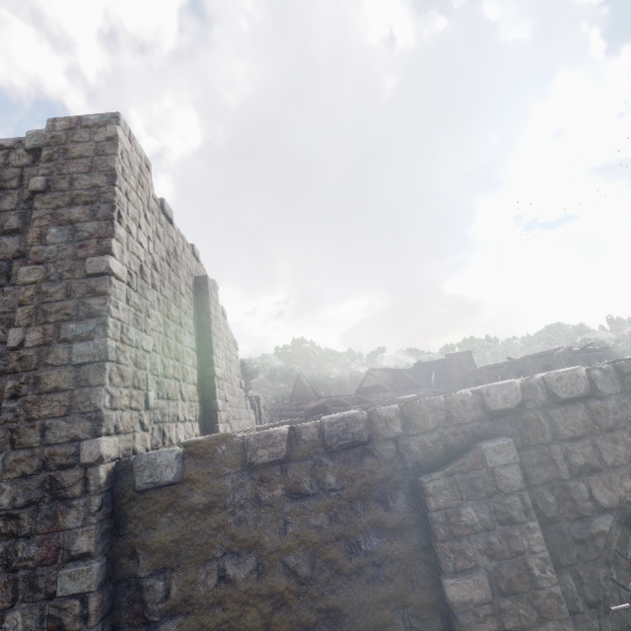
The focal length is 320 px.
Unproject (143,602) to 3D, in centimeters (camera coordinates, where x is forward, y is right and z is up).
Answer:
(382, -208, -348)

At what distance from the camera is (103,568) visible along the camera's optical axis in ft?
12.2

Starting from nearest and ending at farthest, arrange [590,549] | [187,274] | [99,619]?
[99,619], [590,549], [187,274]

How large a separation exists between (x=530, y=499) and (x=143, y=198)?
8250mm

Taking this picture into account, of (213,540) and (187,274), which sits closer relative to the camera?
(213,540)

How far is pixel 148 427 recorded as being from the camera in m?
5.26

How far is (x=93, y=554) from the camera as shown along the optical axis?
3.68 m

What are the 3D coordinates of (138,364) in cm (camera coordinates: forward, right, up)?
(523, -293, -81)

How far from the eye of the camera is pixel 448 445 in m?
4.47

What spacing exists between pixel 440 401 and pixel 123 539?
4.60 meters

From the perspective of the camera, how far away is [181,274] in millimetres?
8961

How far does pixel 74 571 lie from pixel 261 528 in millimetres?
2117

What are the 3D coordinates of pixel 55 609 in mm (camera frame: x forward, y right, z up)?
(3508, -2888, -3272)

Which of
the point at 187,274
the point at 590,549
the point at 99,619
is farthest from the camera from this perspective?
the point at 187,274

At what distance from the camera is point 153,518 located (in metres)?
4.08

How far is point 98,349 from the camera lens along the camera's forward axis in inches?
173

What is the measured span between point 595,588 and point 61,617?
250 inches

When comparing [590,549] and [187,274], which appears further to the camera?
[187,274]

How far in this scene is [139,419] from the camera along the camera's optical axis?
16.5 ft

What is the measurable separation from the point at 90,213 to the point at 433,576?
23.7 ft

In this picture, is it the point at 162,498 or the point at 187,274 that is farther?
the point at 187,274

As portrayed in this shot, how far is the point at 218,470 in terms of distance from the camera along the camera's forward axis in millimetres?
4270

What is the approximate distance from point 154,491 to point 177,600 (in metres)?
1.27
